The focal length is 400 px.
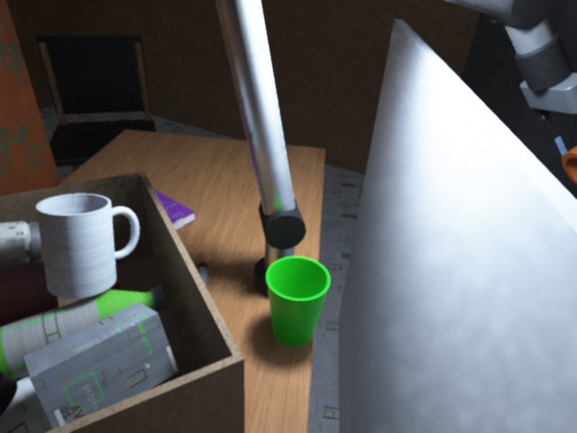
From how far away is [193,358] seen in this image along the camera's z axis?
1.815 feet

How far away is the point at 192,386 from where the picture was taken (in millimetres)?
347

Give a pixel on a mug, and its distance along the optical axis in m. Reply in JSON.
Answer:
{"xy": [81, 244], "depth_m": 0.444}

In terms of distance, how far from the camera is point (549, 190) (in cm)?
27.5

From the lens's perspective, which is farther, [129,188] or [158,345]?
[129,188]

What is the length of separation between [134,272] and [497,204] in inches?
22.69

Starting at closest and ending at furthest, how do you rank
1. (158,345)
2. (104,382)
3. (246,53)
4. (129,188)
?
(104,382) < (158,345) < (246,53) < (129,188)

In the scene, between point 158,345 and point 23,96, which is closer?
point 158,345

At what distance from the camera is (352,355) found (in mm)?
1097

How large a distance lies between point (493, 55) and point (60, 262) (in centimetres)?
181.3

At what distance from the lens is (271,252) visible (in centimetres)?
63.0

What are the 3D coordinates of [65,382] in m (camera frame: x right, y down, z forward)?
(-0.208, 0.154, 0.369)

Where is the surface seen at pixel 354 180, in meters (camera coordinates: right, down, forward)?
(0.425, -0.228, 2.546)

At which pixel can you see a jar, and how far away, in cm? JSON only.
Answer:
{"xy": [19, 244], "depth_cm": 51.7}

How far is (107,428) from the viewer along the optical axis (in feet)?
1.050

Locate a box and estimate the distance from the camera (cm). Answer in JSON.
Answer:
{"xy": [101, 364], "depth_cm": 38.8}

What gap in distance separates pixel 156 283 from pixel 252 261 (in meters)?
0.174

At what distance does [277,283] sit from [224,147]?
2.154 ft

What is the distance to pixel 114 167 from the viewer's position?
101.1 centimetres

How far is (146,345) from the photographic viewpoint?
41.6 cm

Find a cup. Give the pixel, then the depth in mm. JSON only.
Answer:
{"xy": [296, 284], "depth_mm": 606}
